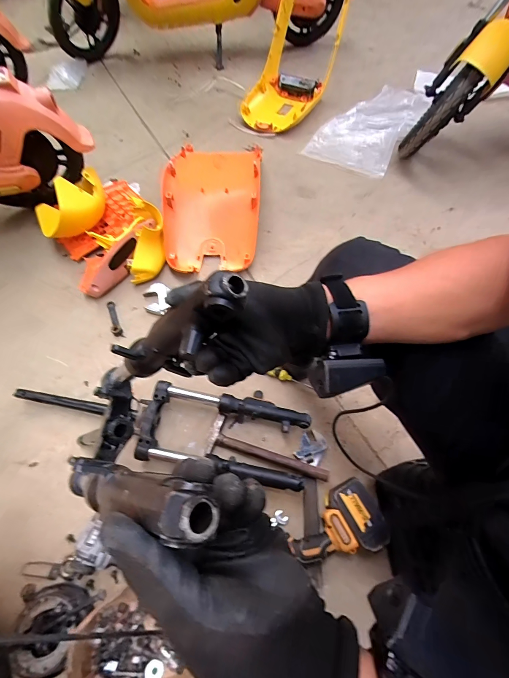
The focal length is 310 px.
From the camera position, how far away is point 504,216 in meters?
1.14

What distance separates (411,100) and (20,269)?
184.4cm

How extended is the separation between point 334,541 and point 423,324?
48.9 centimetres

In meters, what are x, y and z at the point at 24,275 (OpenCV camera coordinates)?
(-0.756, -0.210, 1.025)

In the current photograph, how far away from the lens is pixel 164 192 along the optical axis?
3.307 ft

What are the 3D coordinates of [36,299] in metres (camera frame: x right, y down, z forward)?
(-0.671, -0.122, 0.958)

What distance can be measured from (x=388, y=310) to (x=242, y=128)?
4.865ft

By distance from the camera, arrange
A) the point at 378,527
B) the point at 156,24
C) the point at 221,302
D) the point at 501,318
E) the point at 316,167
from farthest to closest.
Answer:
the point at 156,24
the point at 316,167
the point at 378,527
the point at 501,318
the point at 221,302

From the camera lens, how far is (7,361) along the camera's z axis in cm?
83.3

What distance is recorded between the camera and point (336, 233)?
1.05 metres

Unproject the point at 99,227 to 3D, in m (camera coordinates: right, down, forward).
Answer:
(-0.533, -0.385, 1.075)

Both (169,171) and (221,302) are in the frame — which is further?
(169,171)

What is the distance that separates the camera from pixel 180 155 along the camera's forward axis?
45.13 inches

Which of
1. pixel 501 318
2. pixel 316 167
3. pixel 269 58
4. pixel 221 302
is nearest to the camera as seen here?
pixel 221 302

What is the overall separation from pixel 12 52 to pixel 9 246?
0.99 meters

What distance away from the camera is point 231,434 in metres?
0.73

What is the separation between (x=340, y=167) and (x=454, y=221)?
18.71 inches

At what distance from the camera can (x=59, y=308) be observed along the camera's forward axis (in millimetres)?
923

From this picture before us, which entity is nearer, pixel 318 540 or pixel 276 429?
pixel 318 540

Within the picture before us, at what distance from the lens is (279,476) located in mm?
643

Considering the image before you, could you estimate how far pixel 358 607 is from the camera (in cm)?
56.6

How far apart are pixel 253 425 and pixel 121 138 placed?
1.41 meters
